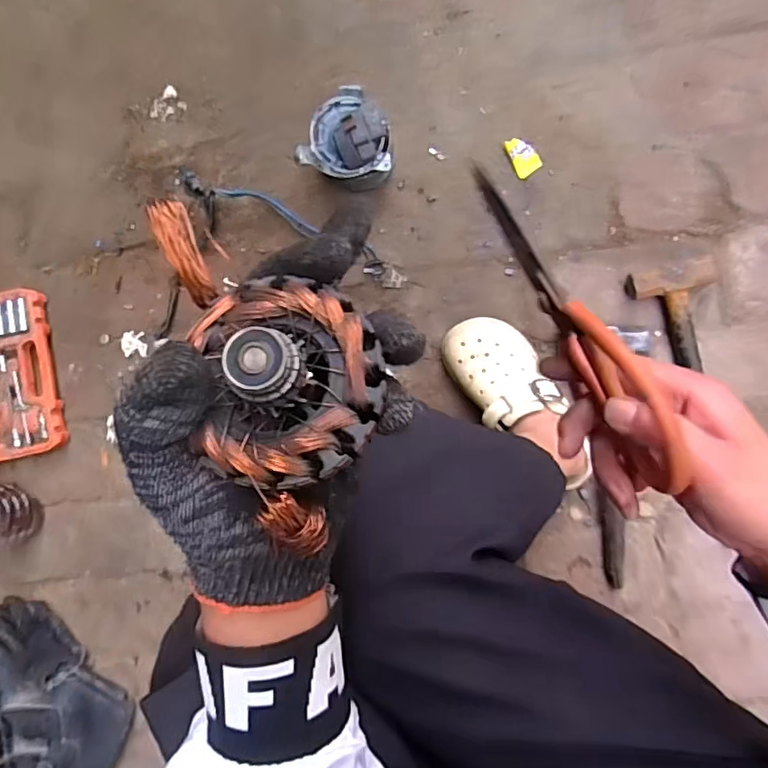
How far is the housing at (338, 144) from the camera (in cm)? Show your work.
Endpoints: (362, 88), (319, 172)
Physical span ≈ 12.6 cm
Span in pixels = √((362 − 319)² + (172 − 88)²) = 94 px
Focal length ≈ 570 px
Depth = focal length × physical span / span in pixels = 570 × 12.6 / 94 = 76.4 cm
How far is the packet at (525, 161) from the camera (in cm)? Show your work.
Endpoints: (513, 138), (531, 175)
Physical span ≈ 5.6 cm
Span in pixels = √((531 − 513)² + (175 − 138)²) = 41 px
Depth = focal length × physical span / span in pixels = 570 × 5.6 / 41 = 77.9 cm
